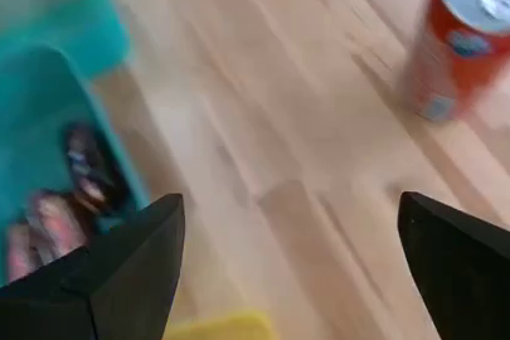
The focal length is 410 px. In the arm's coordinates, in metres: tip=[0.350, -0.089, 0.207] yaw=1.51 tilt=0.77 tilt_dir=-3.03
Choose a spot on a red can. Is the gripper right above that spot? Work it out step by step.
Red can: pixel (490, 3)
Where the gripper would land: (319, 275)
Gap right in the picture ≈ 0.104 m
Gap up in the picture ≈ 0.133 m
Picture right, in the arm's axes = (cos(yaw), sin(yaw)) = (cos(1.51), sin(1.51)) = (0.061, 0.998)
Picture up, in the arm's axes = (-sin(yaw), cos(yaw)) = (-0.998, 0.061)
Move = gap right × picture right + gap up × picture up = 0.104 × (0.061, 0.998) + 0.133 × (-0.998, 0.061) = (-0.126, 0.112) m
Goal = tip + move = (0.350, -0.089) + (-0.126, 0.112) = (0.224, 0.023) m
Distance to move = √((-0.126)² + 0.112²) = 0.169 m
Lined up (within 0.02 m)? 0.169 ≥ 0.02, so no
